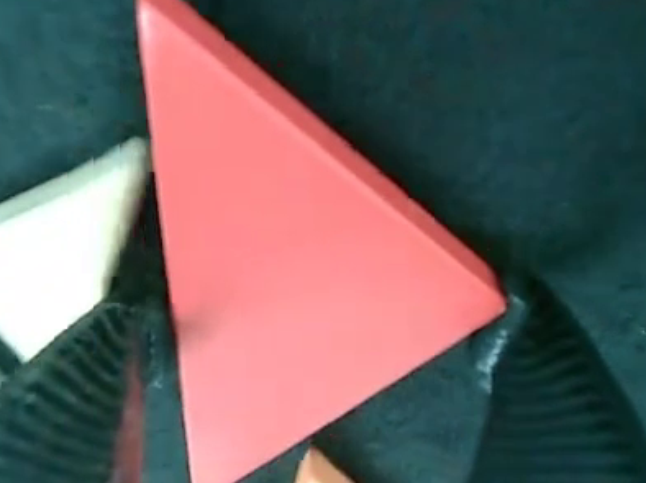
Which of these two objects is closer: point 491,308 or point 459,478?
point 491,308

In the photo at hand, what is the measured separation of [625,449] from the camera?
0.09m

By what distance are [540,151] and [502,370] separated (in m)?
0.03

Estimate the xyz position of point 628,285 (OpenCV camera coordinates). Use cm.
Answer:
(4.9, 0.7, 12.4)

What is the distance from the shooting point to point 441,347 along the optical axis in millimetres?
114

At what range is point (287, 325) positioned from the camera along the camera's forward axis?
111mm

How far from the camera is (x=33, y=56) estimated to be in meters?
0.10

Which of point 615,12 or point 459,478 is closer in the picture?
point 615,12

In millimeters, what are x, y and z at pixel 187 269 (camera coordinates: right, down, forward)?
(-19, 4, 105)

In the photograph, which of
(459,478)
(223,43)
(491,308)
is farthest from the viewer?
(459,478)

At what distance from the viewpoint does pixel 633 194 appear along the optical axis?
0.11 meters

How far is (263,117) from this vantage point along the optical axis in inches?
3.52

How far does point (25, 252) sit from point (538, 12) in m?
0.08

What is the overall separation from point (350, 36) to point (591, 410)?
5.6 cm

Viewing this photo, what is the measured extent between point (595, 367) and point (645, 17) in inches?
1.81

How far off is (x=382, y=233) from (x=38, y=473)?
5.1 centimetres

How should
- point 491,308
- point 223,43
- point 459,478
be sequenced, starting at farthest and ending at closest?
point 459,478 > point 491,308 > point 223,43

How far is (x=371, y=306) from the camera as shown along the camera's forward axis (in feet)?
0.36

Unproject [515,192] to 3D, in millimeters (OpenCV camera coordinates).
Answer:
(28, -7, 112)

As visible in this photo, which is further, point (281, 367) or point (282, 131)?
point (281, 367)

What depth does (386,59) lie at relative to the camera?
0.324 ft

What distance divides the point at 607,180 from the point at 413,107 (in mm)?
32

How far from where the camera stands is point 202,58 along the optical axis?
0.08m
